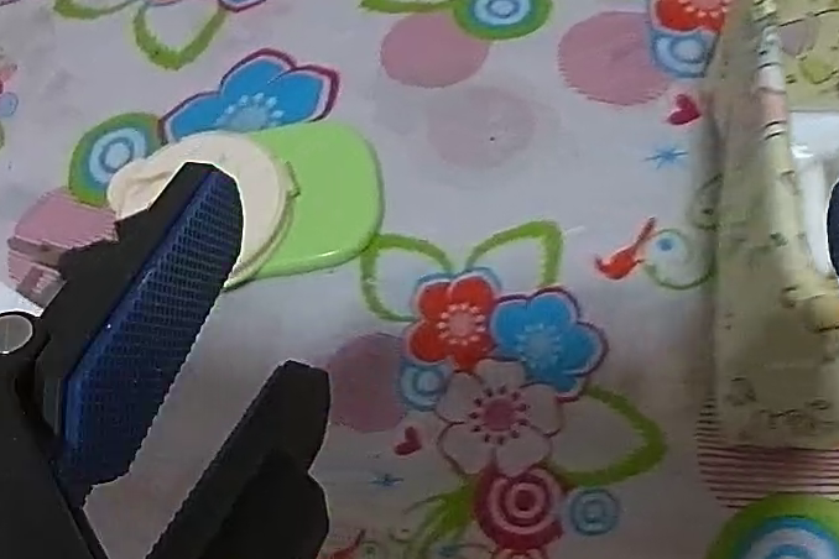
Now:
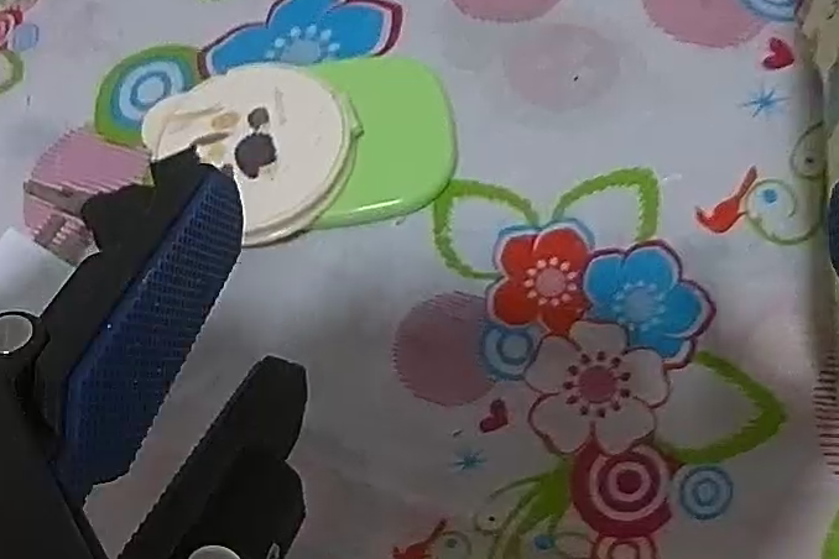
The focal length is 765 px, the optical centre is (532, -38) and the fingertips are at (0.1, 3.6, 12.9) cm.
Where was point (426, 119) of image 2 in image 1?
[355, 180]
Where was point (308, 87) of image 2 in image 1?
[251, 152]
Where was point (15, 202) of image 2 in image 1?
[0, 256]
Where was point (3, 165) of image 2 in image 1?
out of view
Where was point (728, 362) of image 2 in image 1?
[618, 397]
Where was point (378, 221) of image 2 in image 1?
[312, 271]
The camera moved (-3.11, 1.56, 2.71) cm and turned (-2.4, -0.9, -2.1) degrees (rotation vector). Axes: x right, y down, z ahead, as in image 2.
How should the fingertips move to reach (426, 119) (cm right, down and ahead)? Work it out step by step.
Same point in image 1: (355, 180)
Lens distortion: too large to triangulate
Depth by eye ≈ 26.8 cm
Right of the camera = (x − centre x) × depth / focal length = (426 − 532) × 26.8 / 765 = -3.7 cm
Down from the camera = (y − centre y) × depth / focal length = (119 − (-38)) × 26.8 / 765 = 5.5 cm
Offset = (right, down, depth) − fingertips = (-3.7, 5.5, 26.8) − (0.1, 3.6, 12.9) = (-3.8, 1.9, 13.9) cm
Between the fingers? no
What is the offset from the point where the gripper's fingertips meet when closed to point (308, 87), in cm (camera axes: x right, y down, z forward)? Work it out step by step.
Same point in image 1: (251, 152)
Lens distortion: too large to triangulate
Depth by eye ≈ 26.5 cm
Right of the camera ≈ -8.1 cm
Down from the camera ≈ 4.5 cm
Offset = (right, down, depth) − fingertips = (-8.1, 4.5, 26.5) − (0.1, 3.6, 12.9) = (-8.2, 0.9, 13.6) cm
Between the fingers? no
